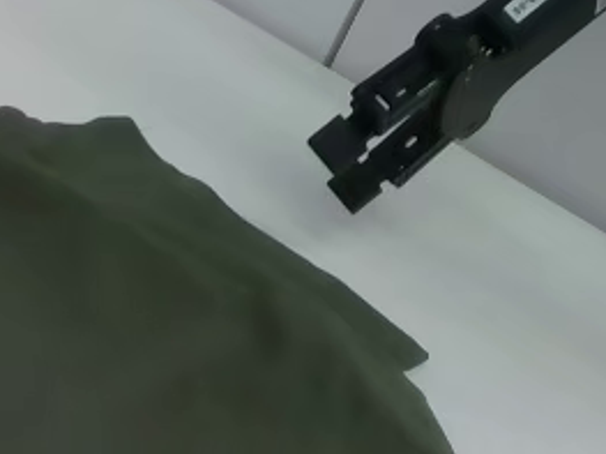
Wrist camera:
- depth at point [5, 107] (inches): 23.3
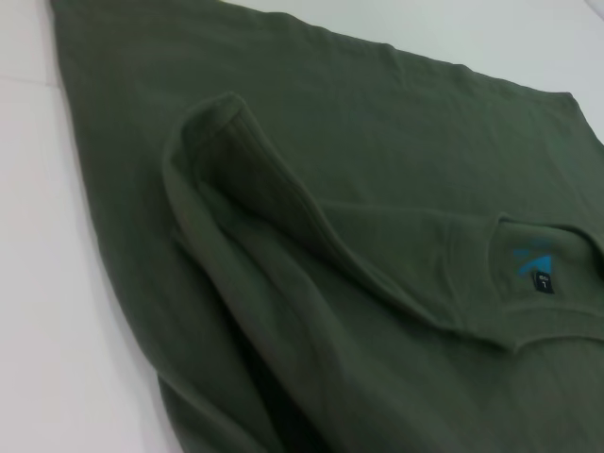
- depth at point [140, 436] (inches): 7.8
